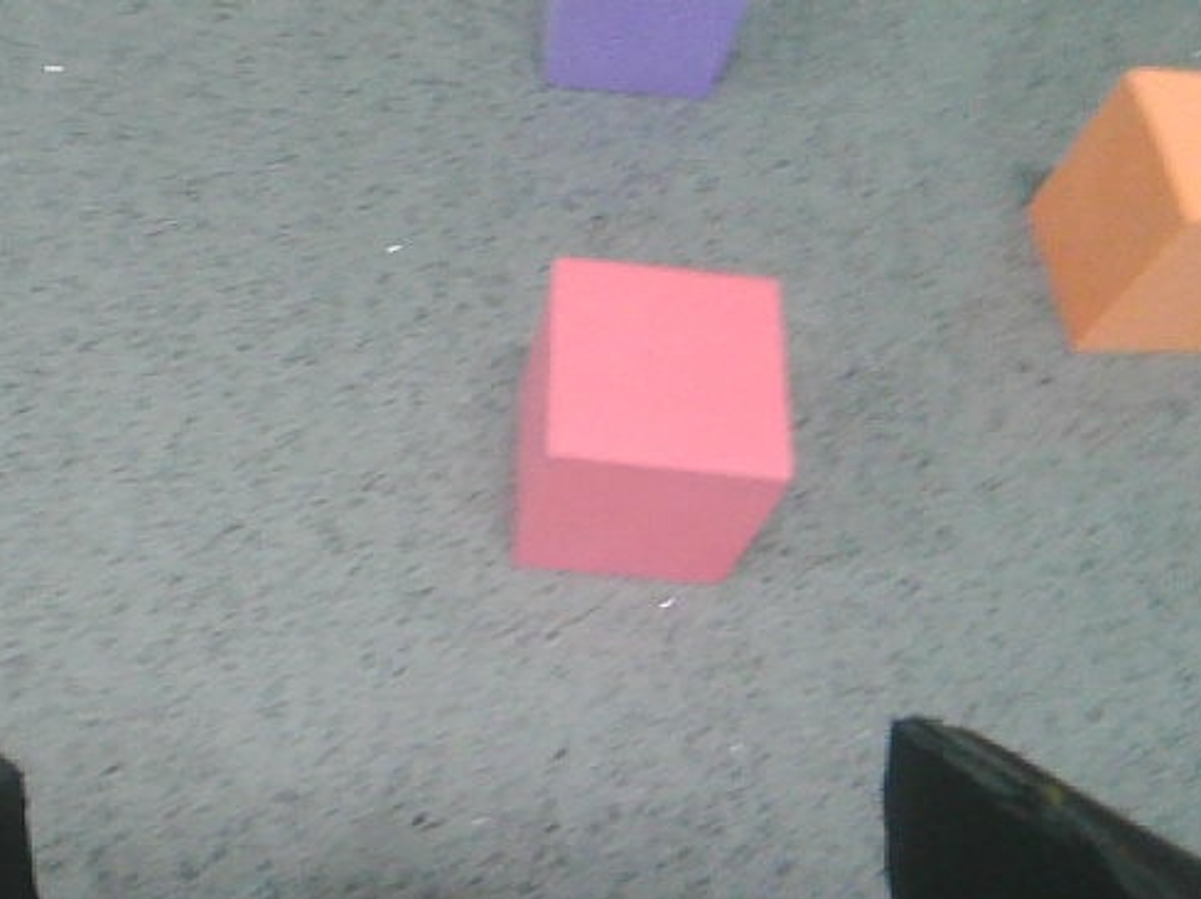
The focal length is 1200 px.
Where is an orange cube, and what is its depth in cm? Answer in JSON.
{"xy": [1135, 210], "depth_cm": 36.8}
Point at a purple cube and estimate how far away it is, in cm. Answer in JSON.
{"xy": [639, 47], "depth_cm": 41.5}
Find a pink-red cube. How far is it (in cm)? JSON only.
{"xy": [656, 460], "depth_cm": 28.7}
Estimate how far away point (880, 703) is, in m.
0.331
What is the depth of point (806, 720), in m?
0.326
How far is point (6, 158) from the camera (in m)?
0.389
